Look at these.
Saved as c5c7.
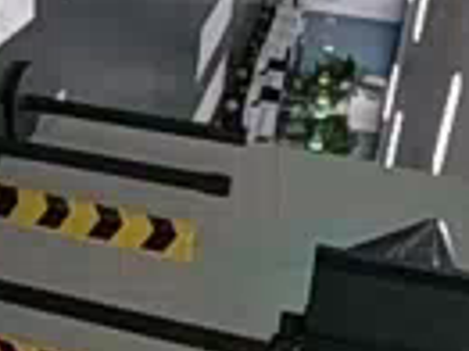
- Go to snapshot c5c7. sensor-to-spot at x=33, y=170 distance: 2.82 m
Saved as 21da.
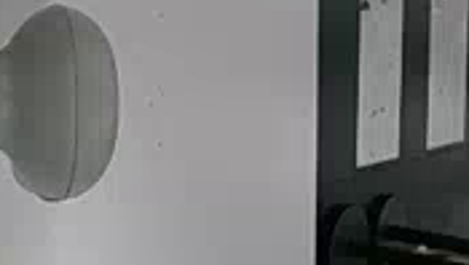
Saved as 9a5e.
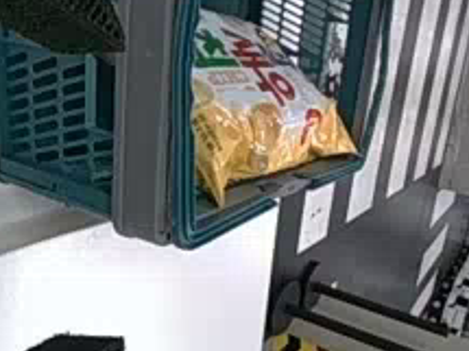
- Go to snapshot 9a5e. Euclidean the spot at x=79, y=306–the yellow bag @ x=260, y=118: 0.24 m
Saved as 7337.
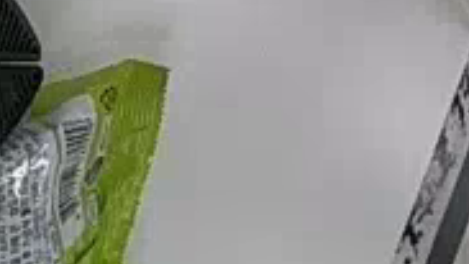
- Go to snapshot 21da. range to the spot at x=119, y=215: 0.38 m
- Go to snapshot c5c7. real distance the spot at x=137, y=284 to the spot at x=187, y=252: 0.29 m
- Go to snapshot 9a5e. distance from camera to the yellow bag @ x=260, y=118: 0.33 m
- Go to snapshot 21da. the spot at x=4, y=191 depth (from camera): 0.30 m
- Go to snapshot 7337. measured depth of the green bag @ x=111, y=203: 0.24 m
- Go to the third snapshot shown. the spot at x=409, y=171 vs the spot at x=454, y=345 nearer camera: the spot at x=454, y=345
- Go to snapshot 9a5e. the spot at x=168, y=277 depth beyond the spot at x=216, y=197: 0.22 m
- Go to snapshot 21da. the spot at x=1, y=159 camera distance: 0.30 m
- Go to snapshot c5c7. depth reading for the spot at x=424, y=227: 2.02 m
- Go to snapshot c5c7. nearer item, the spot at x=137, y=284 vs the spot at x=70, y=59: the spot at x=137, y=284
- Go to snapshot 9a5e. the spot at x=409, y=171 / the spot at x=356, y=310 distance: 1.95 m
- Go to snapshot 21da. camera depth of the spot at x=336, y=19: 2.21 m
